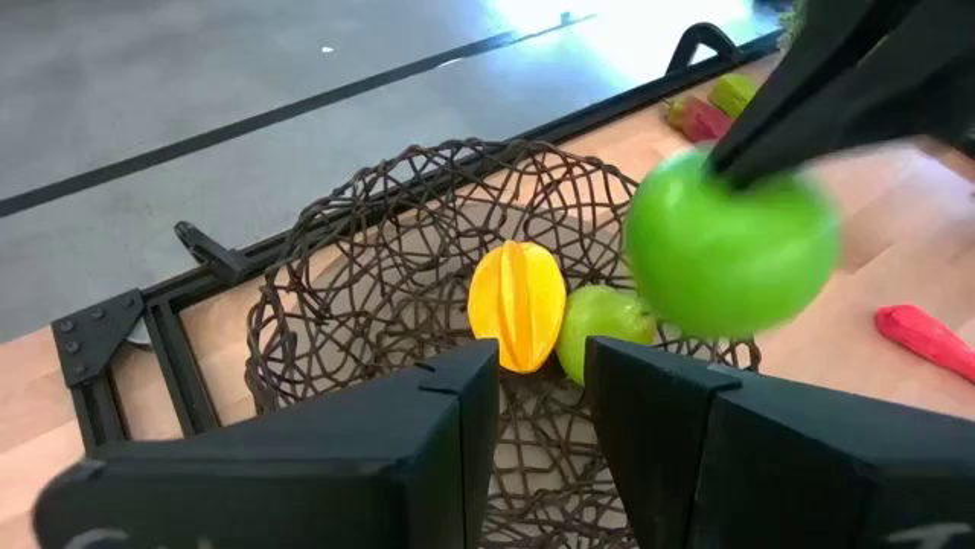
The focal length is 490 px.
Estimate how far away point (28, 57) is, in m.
1.77
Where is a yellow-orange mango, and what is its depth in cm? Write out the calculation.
Position in the image: (518, 305)
Opposite edges: (467, 293), (562, 317)
Size in pixels = √((562 − 467)² + (317 − 293)²) = 98 px
True size ≈ 7.4 cm
Depth = focal length × true size / size in pixels = 490 × 7.4 / 98 = 37.0 cm
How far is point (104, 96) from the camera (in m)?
1.72
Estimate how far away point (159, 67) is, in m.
1.84
